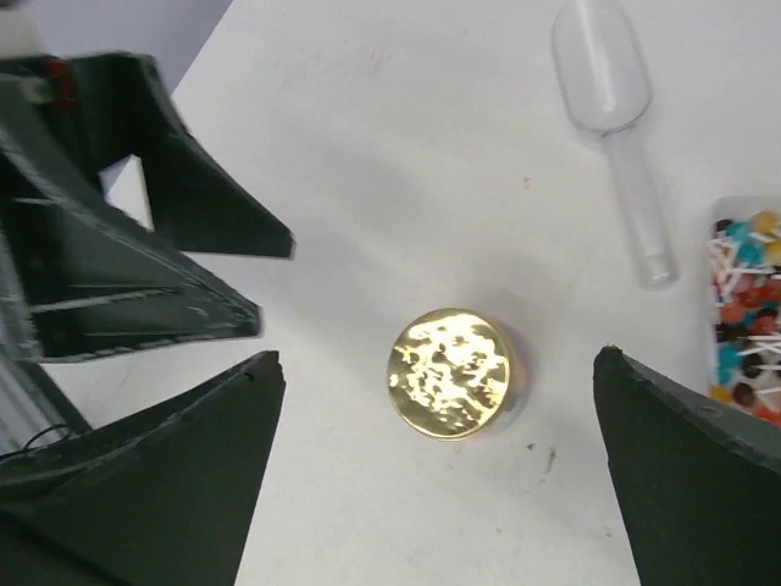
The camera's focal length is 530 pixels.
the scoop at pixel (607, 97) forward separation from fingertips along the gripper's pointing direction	0.300 meters.
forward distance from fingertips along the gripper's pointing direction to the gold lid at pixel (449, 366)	0.097 meters.
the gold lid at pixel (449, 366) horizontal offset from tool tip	Right by 0.007 meters.
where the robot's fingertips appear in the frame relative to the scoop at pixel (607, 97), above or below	Below.
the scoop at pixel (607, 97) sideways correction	Right by 0.131 meters.
